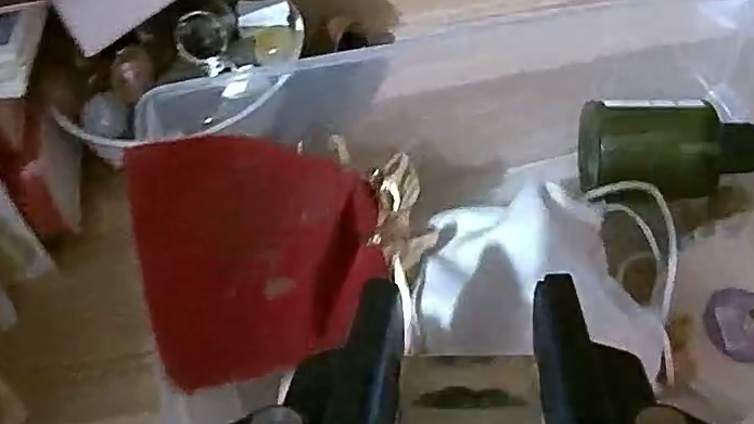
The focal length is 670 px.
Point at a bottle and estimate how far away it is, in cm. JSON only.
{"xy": [674, 145], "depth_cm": 24.6}
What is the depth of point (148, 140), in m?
0.178
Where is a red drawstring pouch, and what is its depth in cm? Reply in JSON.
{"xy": [252, 239], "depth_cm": 15.1}
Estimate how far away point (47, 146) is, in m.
0.202
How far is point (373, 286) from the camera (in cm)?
11.5
